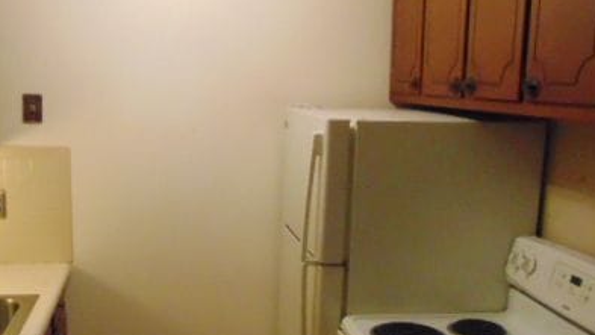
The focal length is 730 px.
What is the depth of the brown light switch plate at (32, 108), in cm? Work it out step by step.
Edges: (32, 93), (32, 124)
Physical size: about 12.4 cm
Apparent size = 124 - 93 = 31 px
Depth = focal length * physical size / apparent size = 730 * 12.4 / 31 = 292.0 cm
